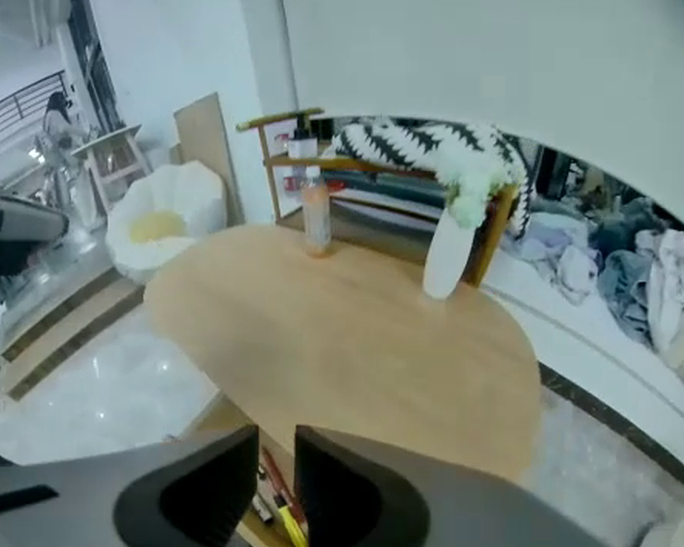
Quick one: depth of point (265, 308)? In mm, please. ~477 millimeters
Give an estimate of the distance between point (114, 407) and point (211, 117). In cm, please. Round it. ~165 centimeters
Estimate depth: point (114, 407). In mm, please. ~600 millimeters
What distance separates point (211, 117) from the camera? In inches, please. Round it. ~45 inches
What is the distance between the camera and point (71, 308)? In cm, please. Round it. ~89 centimeters
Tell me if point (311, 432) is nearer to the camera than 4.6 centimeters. no
